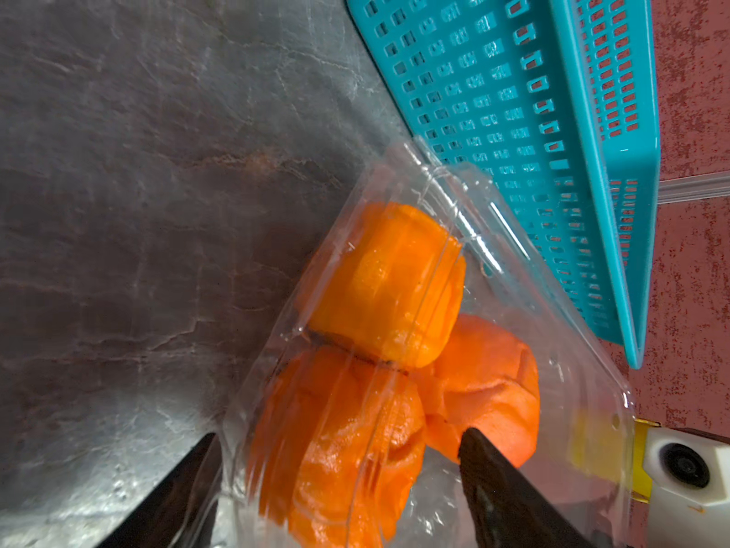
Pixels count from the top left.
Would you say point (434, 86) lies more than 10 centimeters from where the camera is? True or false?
true

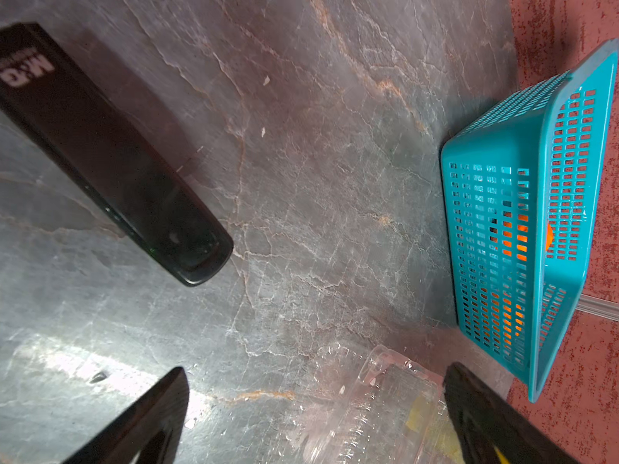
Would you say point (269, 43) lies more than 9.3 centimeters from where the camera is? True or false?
true

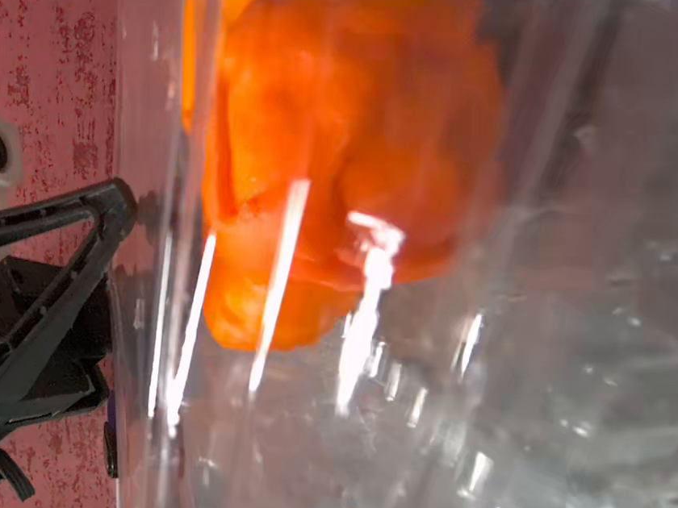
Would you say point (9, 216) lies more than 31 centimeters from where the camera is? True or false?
false

